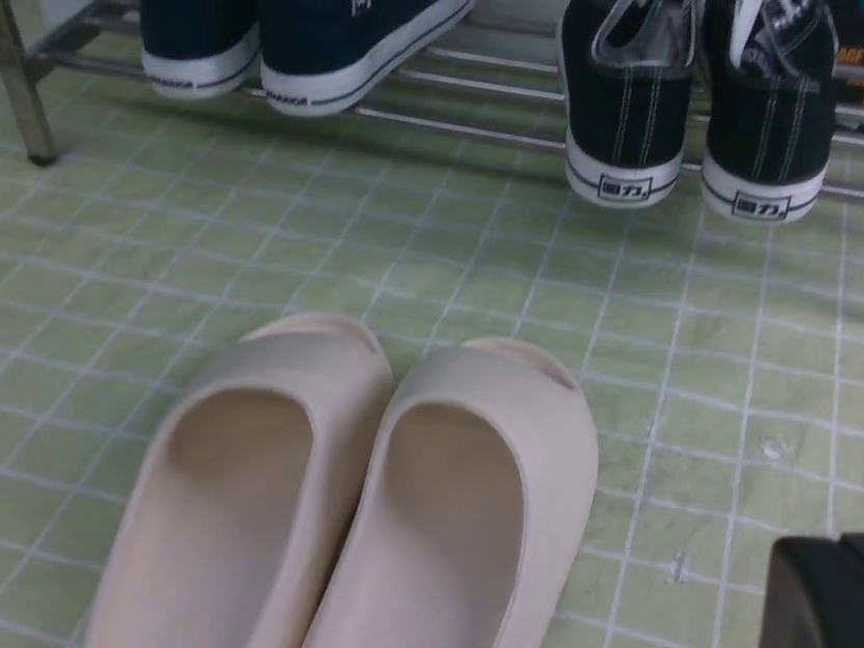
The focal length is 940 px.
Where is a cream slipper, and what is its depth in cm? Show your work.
Location: (254, 469)
Edge pixels: (131, 497), (329, 568)
Size in pixels = sqrt((329 - 131)**2 + (568 - 497)**2) = 210 px
Physical size ~ 10.1 cm
Depth = focal length * physical size / size in pixels = 940 * 10.1 / 210 = 45.2 cm
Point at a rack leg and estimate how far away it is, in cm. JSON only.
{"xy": [32, 112], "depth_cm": 73.0}
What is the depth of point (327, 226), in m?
0.677
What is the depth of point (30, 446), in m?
0.536
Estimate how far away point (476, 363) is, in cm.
47.7
